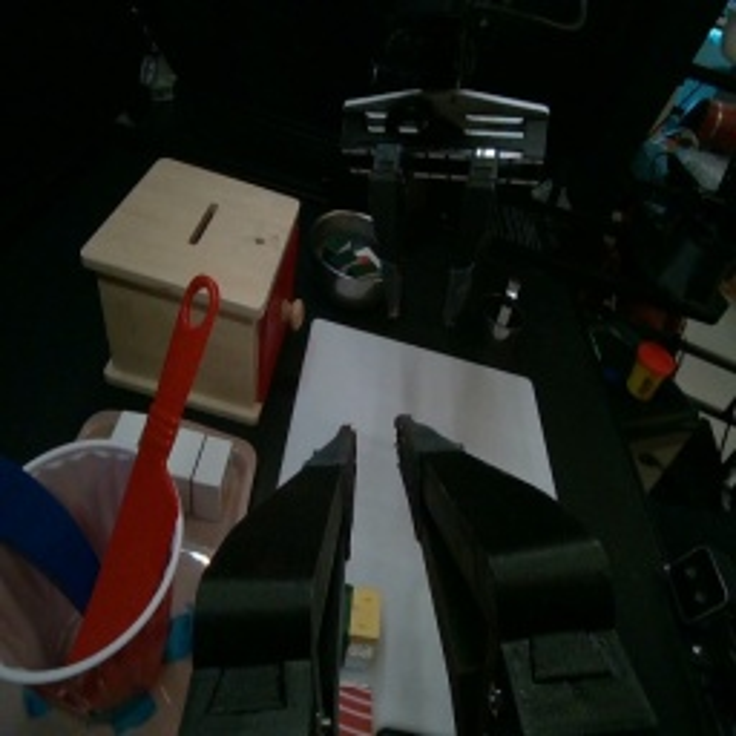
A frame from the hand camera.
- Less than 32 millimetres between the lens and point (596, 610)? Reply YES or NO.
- NO.
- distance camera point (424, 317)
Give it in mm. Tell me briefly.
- 471 millimetres or so.
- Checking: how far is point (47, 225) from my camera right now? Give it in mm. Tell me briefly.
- I'd estimate 436 millimetres.
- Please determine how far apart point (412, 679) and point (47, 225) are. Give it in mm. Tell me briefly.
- Around 452 millimetres, point to point.
